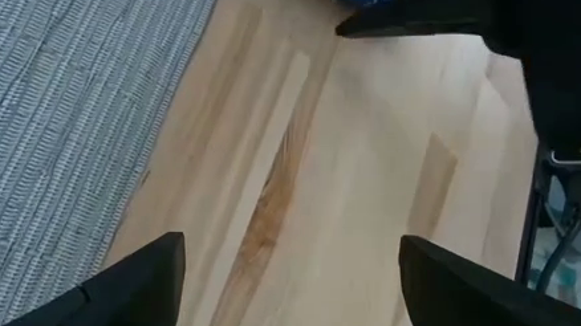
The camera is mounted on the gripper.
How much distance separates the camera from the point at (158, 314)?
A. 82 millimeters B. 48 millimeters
A. 82 millimeters
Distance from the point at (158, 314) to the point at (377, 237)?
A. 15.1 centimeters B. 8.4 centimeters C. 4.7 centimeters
A. 15.1 centimeters
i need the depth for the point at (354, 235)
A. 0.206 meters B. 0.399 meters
A. 0.206 meters
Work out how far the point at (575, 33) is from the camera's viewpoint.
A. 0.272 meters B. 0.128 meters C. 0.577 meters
B. 0.128 meters
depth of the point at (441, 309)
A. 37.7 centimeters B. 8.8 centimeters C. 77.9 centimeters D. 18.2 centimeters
B. 8.8 centimeters
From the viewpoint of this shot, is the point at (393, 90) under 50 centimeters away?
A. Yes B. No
A. Yes
